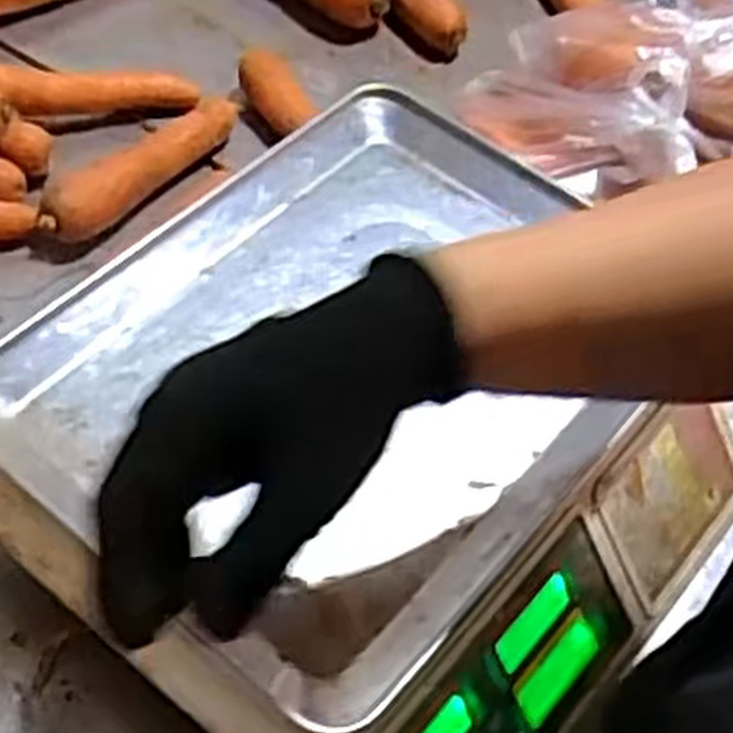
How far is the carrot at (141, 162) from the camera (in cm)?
72.2
